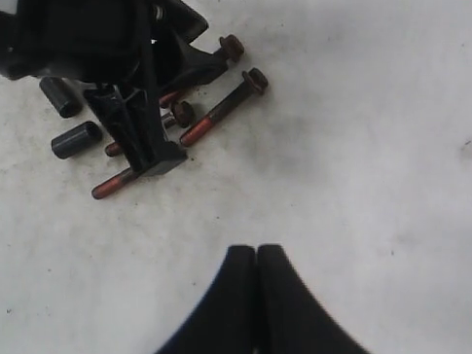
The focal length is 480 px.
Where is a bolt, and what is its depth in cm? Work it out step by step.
Location: (256, 83)
Edges: (190, 146), (262, 74)
Span in the image = sqrt((262 - 190)**2 + (146 - 74)**2) = 102 px
Physical span ~ 7.3 cm
Depth = focal length * physical span / span in the image = 480 * 7.3 / 102 = 34.4 cm
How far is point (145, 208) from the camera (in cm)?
34.2
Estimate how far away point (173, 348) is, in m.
0.07
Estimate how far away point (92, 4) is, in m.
0.20
